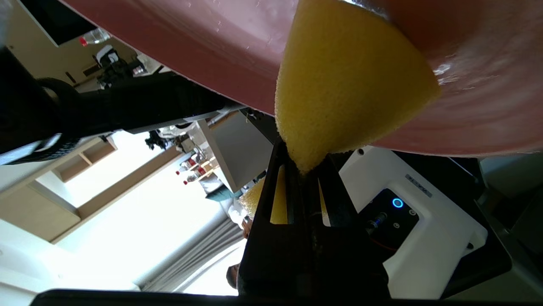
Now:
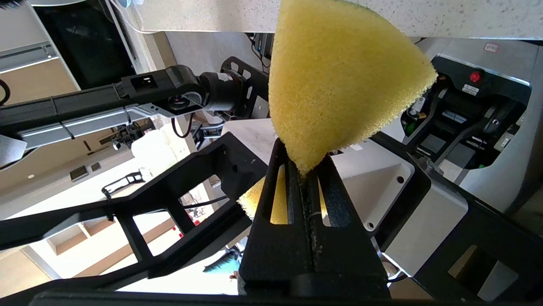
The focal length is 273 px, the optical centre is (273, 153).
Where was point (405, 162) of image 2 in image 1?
[479, 229]
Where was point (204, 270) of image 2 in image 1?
[207, 196]
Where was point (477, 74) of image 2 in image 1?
out of view
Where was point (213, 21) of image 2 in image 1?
out of view
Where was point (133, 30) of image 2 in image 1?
out of view
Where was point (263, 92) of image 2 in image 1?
hidden
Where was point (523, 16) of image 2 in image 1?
out of view
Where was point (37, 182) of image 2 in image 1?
hidden
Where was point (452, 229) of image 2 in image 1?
out of view
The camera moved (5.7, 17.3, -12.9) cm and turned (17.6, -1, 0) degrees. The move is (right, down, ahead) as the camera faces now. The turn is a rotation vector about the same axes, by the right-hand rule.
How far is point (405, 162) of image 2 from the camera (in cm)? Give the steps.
In image 1: (479, 229)
Lens distortion: small
Without the rotation = (479, 229) rotated by (-17.6, 1, 0) degrees = (519, 333)
Disparity in y = 333 - 162 = 171 px
Pixels from centre = 333 - 153 = 180 px
Depth = (focal length * move down - pixels from centre * move ahead) / disparity = (273 * 17.3 - 180 * (-12.9)) / 171 = (4722.9 - (-2322)) / 171 = 7044.9 / 171 = 41.2 cm
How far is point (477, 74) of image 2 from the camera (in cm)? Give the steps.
In image 1: out of view, so can't triangulate
Depth by eye ~ 81.4 cm
